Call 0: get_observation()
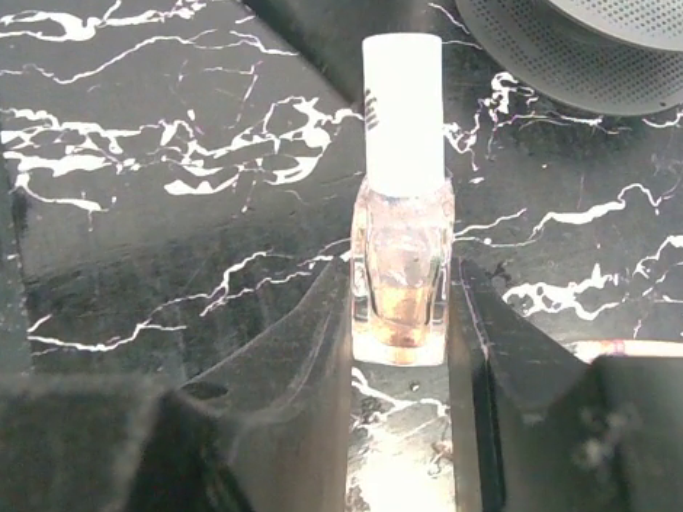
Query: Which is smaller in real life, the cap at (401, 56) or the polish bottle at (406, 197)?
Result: The cap.
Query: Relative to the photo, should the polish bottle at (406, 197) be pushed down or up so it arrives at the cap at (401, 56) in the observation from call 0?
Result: Up.
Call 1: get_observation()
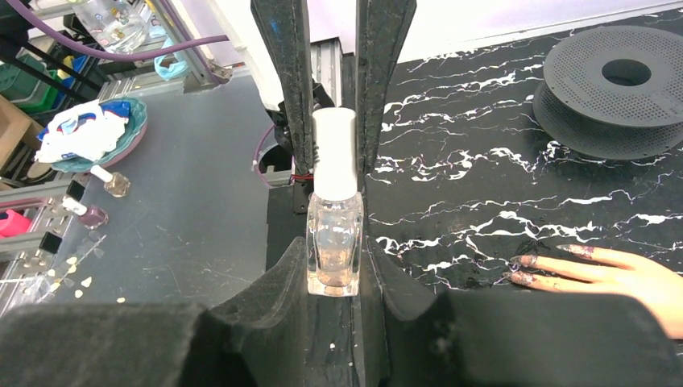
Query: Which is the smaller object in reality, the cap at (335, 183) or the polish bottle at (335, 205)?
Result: The cap.
